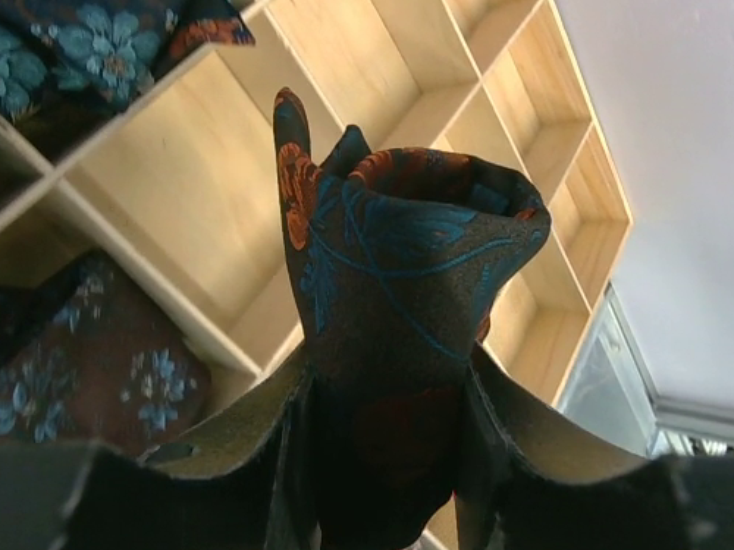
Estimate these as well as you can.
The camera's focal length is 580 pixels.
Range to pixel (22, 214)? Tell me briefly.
The depth is 21.9 centimetres.
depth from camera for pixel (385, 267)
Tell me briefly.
Somewhere near 9.4 centimetres.
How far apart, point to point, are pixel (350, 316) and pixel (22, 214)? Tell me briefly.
Looks like 17.5 centimetres.
